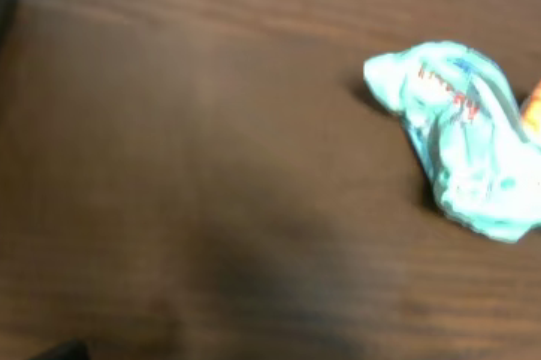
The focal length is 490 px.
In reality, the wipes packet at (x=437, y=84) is 5 cm wide.
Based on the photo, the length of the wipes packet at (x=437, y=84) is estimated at 11 cm.
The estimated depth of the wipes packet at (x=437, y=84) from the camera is 23 cm.
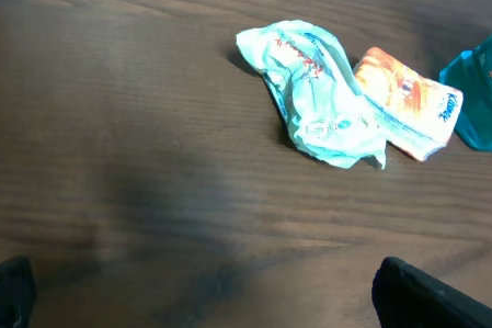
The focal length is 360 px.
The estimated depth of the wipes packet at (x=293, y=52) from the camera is 23 cm.
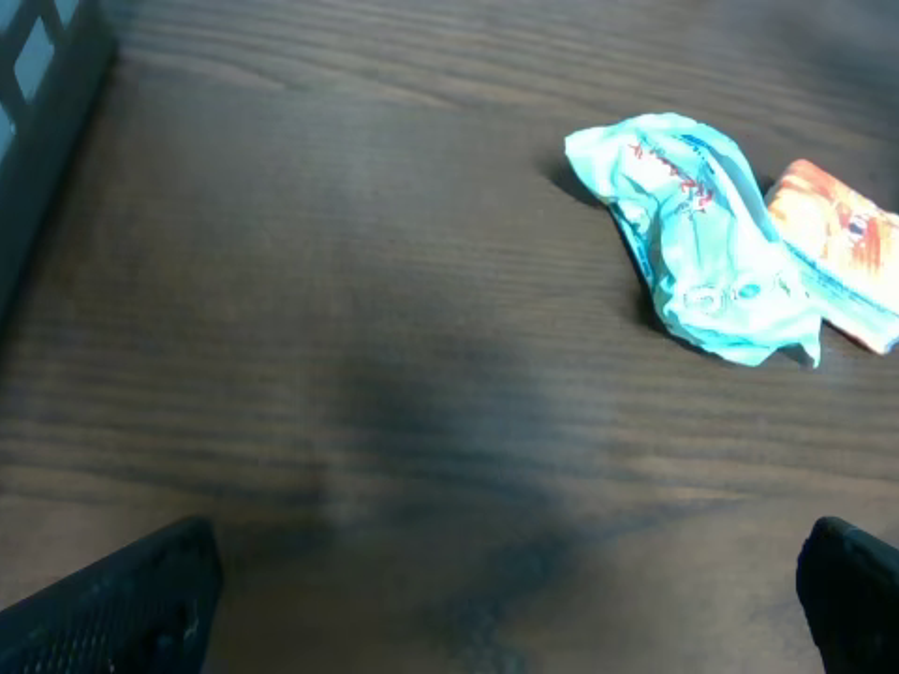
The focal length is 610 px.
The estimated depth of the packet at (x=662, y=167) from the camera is 23 cm.
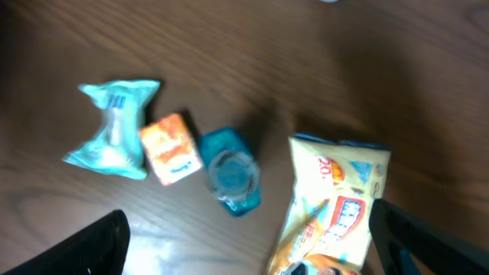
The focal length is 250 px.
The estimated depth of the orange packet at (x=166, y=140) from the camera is 29 cm.
